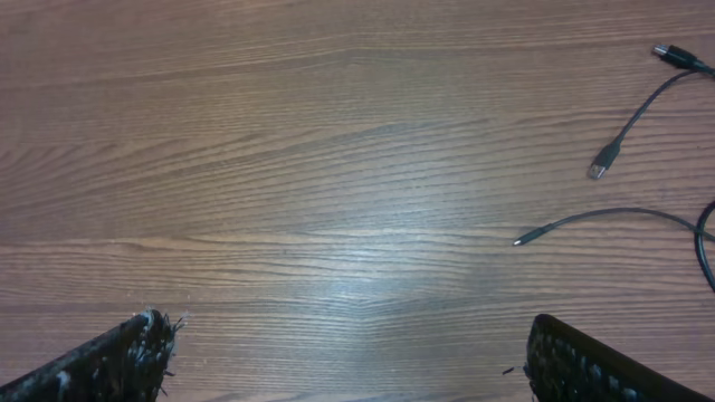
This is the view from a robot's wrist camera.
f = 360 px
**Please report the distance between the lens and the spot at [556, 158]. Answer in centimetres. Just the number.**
39.1

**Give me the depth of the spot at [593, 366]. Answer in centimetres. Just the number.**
7.0

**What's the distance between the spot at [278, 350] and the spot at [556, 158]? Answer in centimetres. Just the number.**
36.1

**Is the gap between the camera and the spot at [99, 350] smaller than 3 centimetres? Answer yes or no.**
no

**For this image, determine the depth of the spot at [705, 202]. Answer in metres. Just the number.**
0.366

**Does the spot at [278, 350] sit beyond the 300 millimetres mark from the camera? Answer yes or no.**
yes

